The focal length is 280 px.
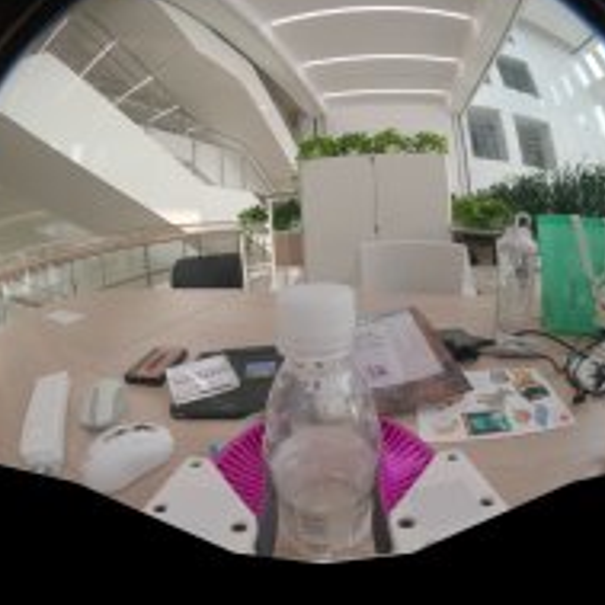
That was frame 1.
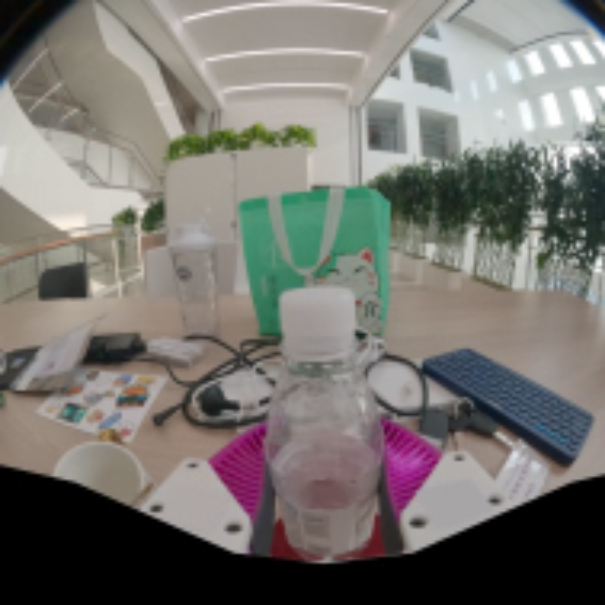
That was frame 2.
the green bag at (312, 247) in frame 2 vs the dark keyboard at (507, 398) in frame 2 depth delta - 18 cm
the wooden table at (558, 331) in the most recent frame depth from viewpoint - 46 cm
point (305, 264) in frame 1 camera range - 293 cm
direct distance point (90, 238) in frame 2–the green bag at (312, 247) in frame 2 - 459 cm
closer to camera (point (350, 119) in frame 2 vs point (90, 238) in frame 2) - point (90, 238) in frame 2
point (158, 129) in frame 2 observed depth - 455 cm
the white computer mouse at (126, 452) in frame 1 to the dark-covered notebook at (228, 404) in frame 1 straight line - 14 cm
